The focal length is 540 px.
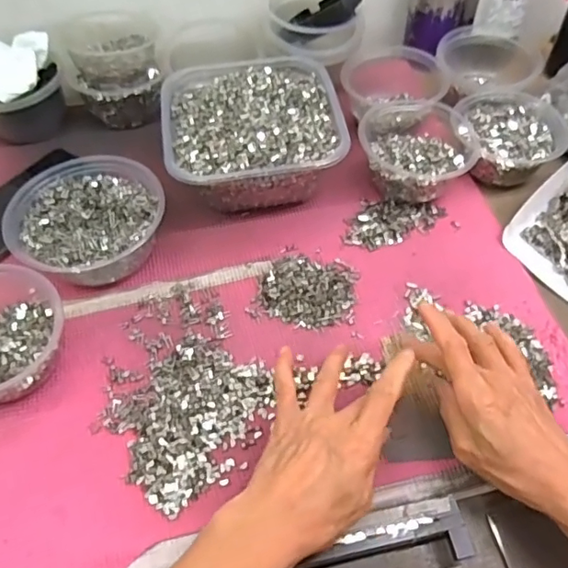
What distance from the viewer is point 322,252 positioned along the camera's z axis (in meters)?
0.520

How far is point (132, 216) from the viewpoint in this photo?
1.640ft

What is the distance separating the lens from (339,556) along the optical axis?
1.167 feet

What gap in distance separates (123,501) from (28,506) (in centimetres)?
6.7

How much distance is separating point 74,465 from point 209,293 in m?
0.175

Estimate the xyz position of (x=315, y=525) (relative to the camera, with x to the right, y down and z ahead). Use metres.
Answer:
(0.019, 0.145, 0.328)

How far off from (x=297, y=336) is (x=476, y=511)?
19.2 centimetres

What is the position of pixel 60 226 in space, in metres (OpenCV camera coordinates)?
(-0.204, -0.053, 0.503)

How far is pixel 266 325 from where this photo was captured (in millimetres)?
476

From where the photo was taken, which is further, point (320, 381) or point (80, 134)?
point (80, 134)

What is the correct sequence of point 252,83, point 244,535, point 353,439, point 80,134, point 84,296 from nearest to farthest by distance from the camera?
point 244,535, point 353,439, point 84,296, point 252,83, point 80,134

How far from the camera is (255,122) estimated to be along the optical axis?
1.691ft

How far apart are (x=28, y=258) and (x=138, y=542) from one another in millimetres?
247

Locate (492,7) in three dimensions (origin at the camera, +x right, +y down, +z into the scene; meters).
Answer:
(0.250, -0.332, 0.627)

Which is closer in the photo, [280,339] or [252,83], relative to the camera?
[280,339]

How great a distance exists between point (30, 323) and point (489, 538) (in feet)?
1.277

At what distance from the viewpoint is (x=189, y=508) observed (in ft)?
1.300

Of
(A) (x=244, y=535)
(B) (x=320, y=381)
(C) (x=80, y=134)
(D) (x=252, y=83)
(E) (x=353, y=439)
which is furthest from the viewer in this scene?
(C) (x=80, y=134)

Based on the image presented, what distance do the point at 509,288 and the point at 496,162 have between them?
136 millimetres

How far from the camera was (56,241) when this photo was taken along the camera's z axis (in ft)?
1.611

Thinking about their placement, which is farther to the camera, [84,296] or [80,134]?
[80,134]

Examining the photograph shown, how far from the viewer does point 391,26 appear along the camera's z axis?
68.2cm

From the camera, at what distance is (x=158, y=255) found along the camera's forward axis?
0.524 metres
